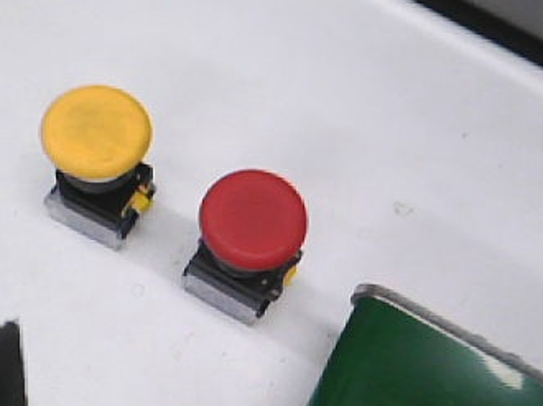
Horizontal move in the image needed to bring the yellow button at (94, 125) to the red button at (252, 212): right.
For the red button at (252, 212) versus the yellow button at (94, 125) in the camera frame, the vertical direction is down.
